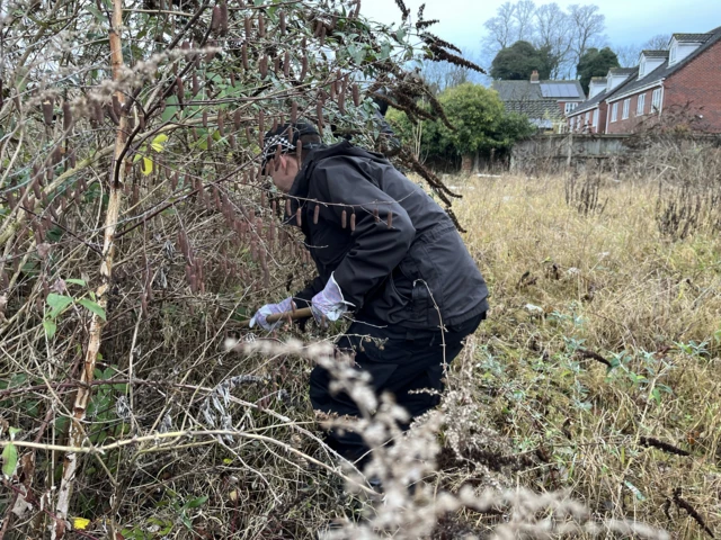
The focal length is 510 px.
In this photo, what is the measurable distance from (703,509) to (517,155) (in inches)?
490

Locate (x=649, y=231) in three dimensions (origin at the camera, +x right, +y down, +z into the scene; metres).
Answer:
(2.98, -0.40, 5.27)

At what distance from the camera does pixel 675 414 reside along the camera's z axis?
8.47ft

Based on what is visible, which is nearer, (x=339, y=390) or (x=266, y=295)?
(x=339, y=390)

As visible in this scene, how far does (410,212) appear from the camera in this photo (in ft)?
7.13

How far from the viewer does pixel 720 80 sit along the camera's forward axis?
28.1 meters

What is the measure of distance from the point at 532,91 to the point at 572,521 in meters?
43.2

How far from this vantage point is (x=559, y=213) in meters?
6.13

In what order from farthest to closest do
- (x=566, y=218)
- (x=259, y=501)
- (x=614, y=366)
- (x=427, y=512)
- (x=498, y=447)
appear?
(x=566, y=218), (x=614, y=366), (x=259, y=501), (x=498, y=447), (x=427, y=512)

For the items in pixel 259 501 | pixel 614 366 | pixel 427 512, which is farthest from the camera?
pixel 614 366

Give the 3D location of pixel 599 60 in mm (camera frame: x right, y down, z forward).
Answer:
(23101, -20274, 49344)

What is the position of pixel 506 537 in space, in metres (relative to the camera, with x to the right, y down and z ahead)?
(0.24, 0.43, 0.83)

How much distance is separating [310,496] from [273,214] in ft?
4.01

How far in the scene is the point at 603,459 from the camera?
86.5 inches

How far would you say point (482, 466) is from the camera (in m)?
1.32

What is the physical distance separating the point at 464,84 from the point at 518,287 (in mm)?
16806

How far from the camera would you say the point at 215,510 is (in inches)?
75.0

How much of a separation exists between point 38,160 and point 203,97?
0.65 metres

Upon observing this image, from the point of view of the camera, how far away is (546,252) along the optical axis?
468 centimetres

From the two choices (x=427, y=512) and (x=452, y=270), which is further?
(x=452, y=270)

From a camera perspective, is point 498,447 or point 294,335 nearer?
point 498,447

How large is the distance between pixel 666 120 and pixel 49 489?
14.2 meters

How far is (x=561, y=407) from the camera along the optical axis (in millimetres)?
2607
